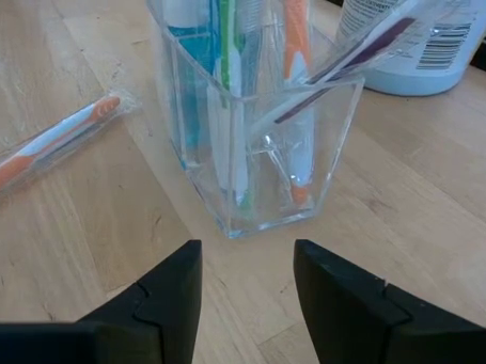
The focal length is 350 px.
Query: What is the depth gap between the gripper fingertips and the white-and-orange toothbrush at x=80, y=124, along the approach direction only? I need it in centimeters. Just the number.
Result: 13.3
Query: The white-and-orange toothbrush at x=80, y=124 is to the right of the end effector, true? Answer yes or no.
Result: No.
